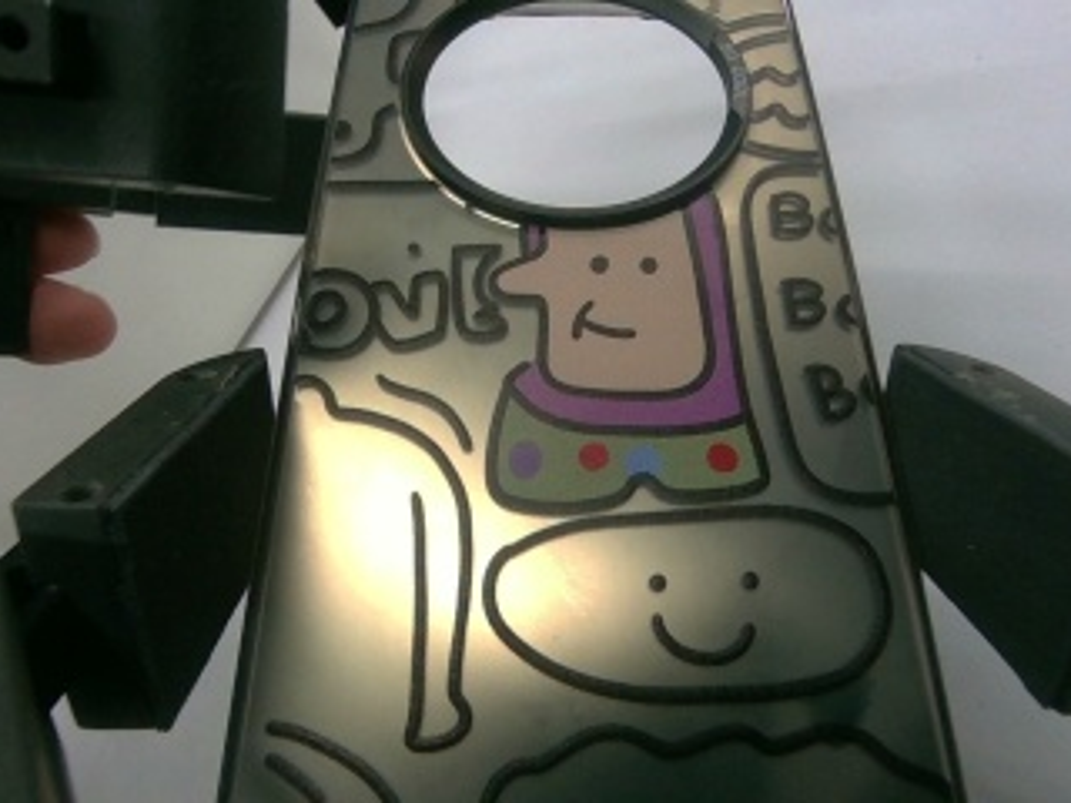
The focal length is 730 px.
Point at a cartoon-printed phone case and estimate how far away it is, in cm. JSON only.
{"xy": [587, 600], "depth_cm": 7.5}
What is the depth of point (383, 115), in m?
0.10
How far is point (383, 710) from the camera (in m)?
0.07
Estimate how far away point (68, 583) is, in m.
0.06
